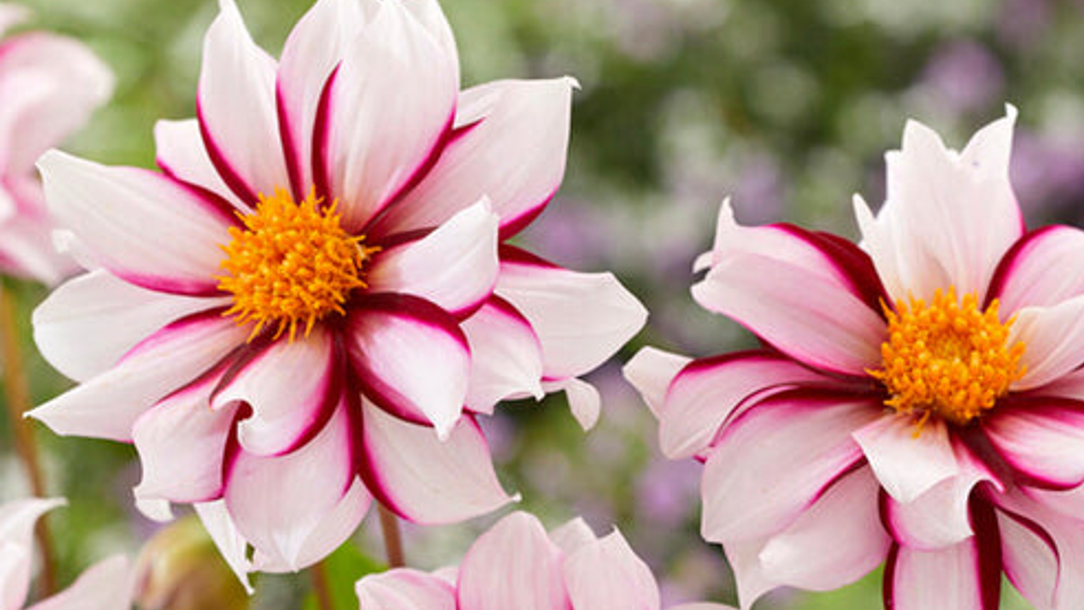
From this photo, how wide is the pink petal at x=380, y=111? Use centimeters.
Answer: approximately 1.8 centimeters
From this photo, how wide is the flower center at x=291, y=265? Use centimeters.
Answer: approximately 2.2 centimeters
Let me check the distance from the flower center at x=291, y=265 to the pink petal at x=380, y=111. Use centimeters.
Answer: approximately 2.7 centimeters
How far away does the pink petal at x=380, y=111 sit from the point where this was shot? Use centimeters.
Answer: approximately 44.7 centimeters
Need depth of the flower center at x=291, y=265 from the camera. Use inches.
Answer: approximately 17.8 inches
